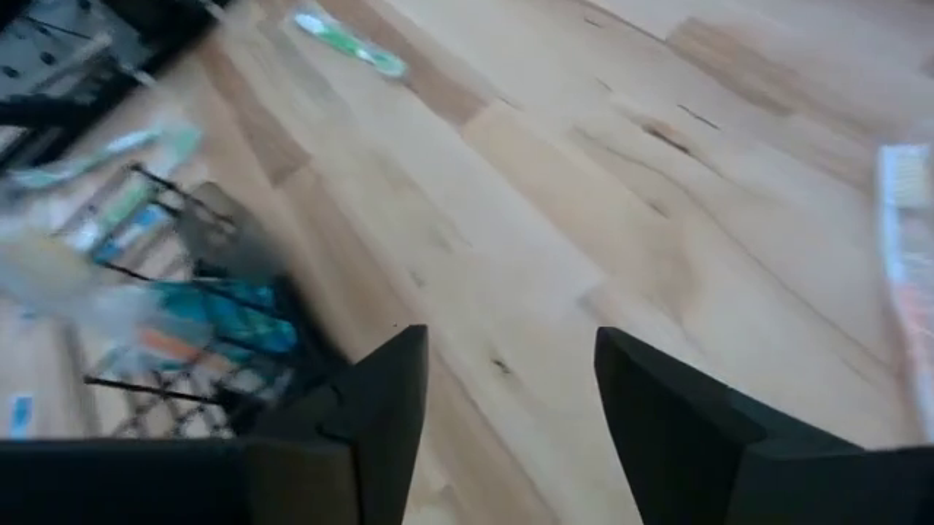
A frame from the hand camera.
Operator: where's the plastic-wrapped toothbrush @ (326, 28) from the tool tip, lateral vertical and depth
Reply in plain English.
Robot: Go 14.0 cm to the left, 10.7 cm up and 38.3 cm forward.
